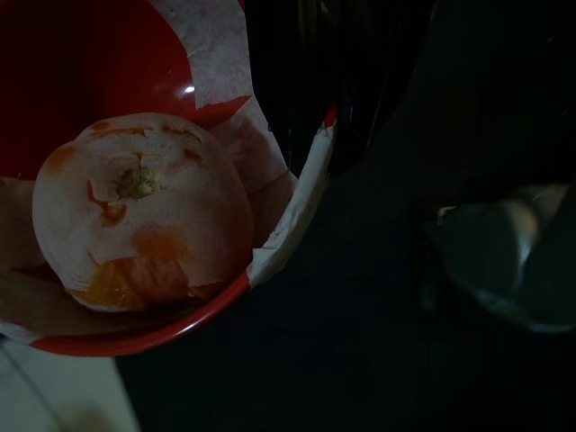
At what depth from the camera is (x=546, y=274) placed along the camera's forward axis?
0.811 feet

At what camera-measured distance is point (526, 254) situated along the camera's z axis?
26.2 cm

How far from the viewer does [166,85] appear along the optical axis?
160mm

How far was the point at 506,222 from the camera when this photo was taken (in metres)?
0.28

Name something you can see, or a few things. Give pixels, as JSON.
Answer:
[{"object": "round pale orange fruit", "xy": [145, 216]}, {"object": "red bowl", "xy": [296, 211]}]

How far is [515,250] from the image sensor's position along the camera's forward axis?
0.27 metres
